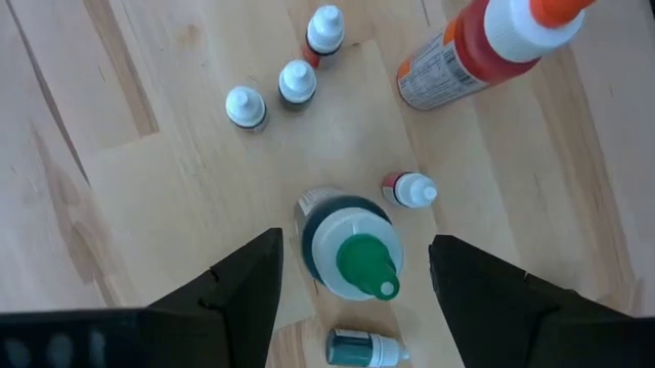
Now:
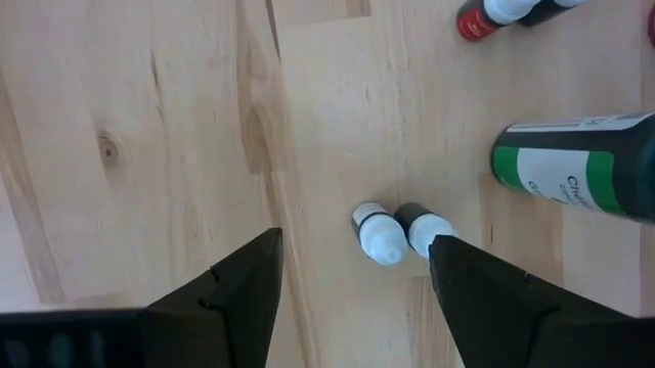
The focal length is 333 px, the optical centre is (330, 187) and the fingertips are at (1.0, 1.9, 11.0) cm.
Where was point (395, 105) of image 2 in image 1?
[200, 197]
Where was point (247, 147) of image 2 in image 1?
[75, 261]
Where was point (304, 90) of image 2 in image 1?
[116, 203]
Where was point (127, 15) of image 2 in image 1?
out of view
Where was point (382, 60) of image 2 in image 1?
[179, 165]
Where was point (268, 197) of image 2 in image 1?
[106, 301]
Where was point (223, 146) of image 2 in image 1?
[53, 265]
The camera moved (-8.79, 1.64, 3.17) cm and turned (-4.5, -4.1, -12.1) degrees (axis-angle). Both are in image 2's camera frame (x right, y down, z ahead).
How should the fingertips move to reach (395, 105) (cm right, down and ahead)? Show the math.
Same point in image 1: (200, 197)
Lens distortion: small
With the camera's turn undone = (200, 197) rotated by (4.5, 4.1, 12.1) degrees = (230, 147)
Parallax in x = 230 − 395 = -165 px
Pixels from centre = 230 − 330 = -100 px
Depth = (focal length × move right − pixels from centre × move ahead) / parallax = (333 × (-8.79) − (-100) × 3.17) / (-165) = (-2927.07 − (-317)) / (-165) = -2610.07 / (-165) = 15.8 cm
Right of the camera = (x − centre x) × depth / focal length = (395 − 330) × 15.8 / 333 = 3.1 cm
Down from the camera = (y − centre y) × depth / focal length = (105 − 187) × 15.8 / 333 = -3.9 cm
From the fingertips = (right, down, depth) − fingertips = (3.1, -3.9, 15.8) − (1.0, 1.9, 11.0) = (2.1, -5.8, 4.8) cm
Between the fingers? no
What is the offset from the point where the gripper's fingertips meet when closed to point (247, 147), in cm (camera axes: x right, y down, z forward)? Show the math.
Same point in image 1: (75, 261)
Lens distortion: small
With the camera's turn undone = (75, 261) rotated by (4.5, 4.1, 12.1) degrees = (106, 182)
Parallax in x = 106 − 247 = -141 px
Pixels from centre = 106 − 330 = -224 px
Depth = (focal length × move right − pixels from centre × move ahead) / parallax = (333 × (-8.79) − (-224) × 3.17) / (-141) = (-2927.07 − (-710.08)) / (-141) = -2216.99 / (-141) = 15.7 cm
Right of the camera = (x − centre x) × depth / focal length = (247 − 330) × 15.7 / 333 = -3.9 cm
Down from the camera = (y − centre y) × depth / focal length = (147 − 187) × 15.7 / 333 = -1.9 cm
From the fingertips = (right, down, depth) − fingertips = (-3.9, -1.9, 15.7) − (1.0, 1.9, 11.0) = (-4.9, -3.8, 4.7) cm
Between the fingers? no
